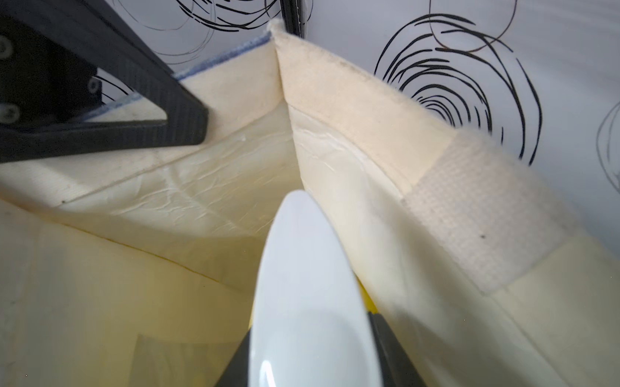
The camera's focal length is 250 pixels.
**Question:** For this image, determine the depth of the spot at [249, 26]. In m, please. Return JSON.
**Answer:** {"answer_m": 0.587}

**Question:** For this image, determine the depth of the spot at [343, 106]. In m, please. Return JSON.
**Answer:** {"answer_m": 0.103}

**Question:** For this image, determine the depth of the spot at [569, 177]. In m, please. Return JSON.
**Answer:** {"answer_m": 0.307}

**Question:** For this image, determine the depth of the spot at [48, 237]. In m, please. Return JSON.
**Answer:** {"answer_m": 0.122}

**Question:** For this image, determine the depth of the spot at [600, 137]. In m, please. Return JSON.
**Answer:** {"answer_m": 0.265}

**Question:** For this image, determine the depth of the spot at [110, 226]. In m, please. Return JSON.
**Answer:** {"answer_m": 0.139}

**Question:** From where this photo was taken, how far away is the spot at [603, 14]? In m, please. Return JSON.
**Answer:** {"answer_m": 0.223}

